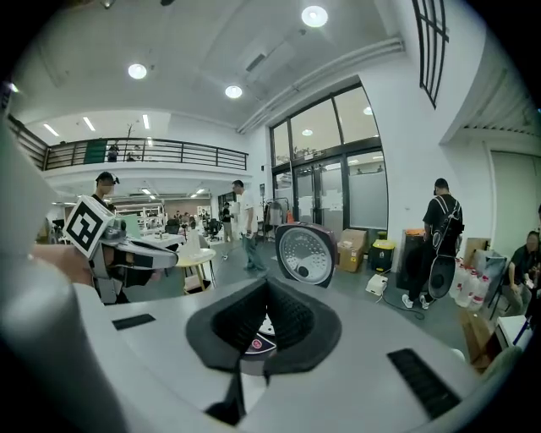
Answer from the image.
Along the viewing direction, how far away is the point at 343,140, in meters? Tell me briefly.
Around 2.66 meters.
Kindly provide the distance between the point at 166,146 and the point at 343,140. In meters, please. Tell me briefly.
4.97 meters or so.
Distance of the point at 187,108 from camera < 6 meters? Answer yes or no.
yes
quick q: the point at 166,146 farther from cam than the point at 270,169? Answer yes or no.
no
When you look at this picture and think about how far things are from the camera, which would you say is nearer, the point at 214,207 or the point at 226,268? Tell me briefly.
Looks like the point at 226,268.
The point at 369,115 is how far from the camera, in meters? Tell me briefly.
Somewhere near 2.05 meters.
